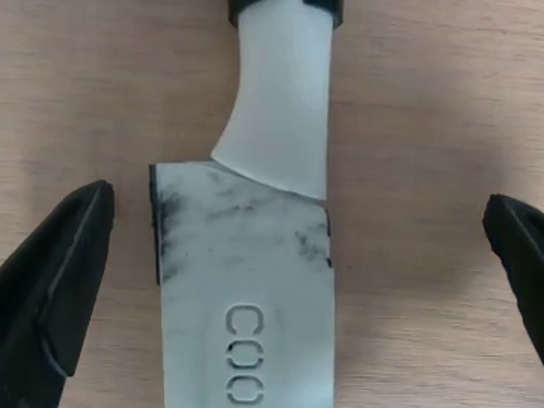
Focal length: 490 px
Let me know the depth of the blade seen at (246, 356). 11.2 centimetres
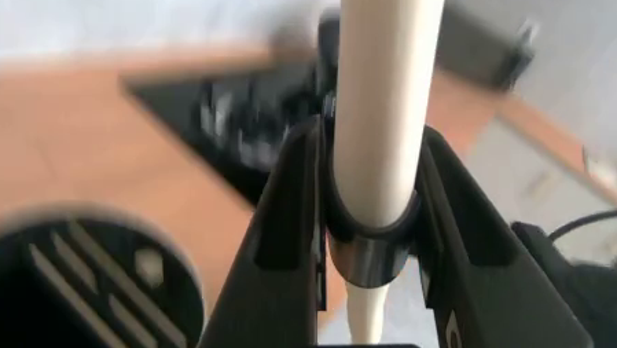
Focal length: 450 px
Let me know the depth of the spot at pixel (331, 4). 115.9 centimetres
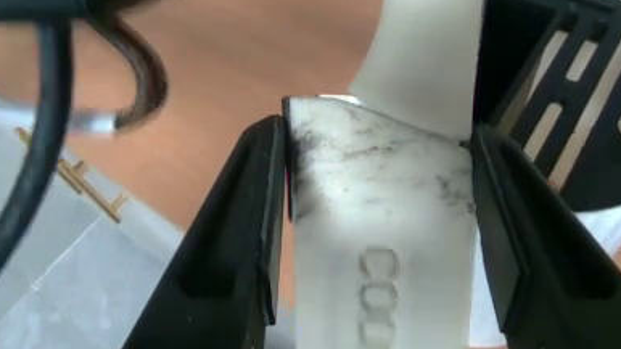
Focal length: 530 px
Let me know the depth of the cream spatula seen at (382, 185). 11.8 centimetres
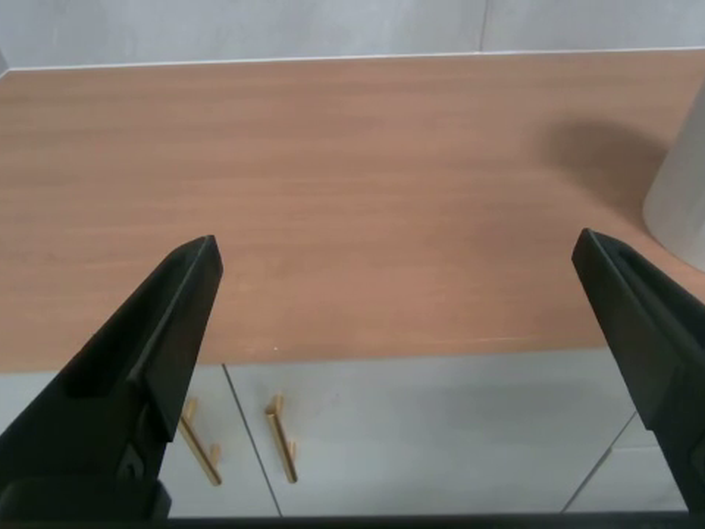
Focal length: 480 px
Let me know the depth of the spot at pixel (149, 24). 76.0 centimetres
